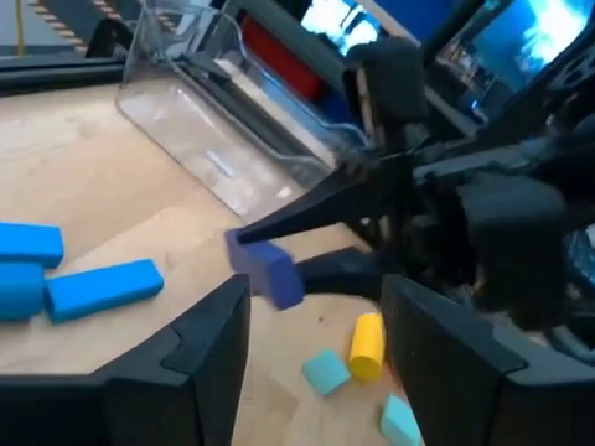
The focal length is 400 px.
Estimate the camera's range to the point at (x=71, y=245).

27.1cm.

Is the point at (x=76, y=369) out past 10cm from the camera?

Yes.

Depth reading at the point at (x=277, y=269)?

18.0cm.

Find the difference in distance from the camera, the point at (x=467, y=128) versus the point at (x=191, y=155).

48.2cm.

Would you say the point at (x=215, y=232) or the point at (x=71, y=398) is farther from the camera?

The point at (x=215, y=232).

Estimate the real-world distance between the point at (x=277, y=269) and the point at (x=76, y=369).

13.9cm.

